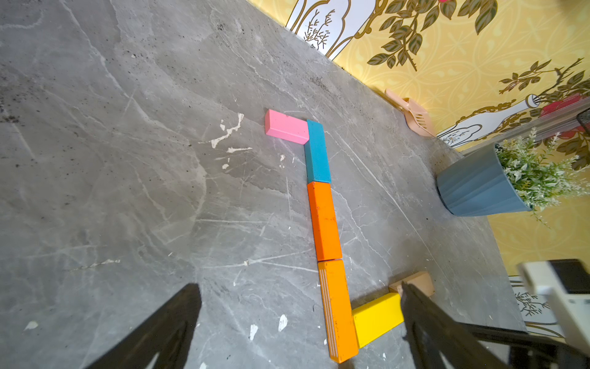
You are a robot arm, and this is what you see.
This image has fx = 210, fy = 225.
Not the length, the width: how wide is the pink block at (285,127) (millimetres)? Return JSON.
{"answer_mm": 31}
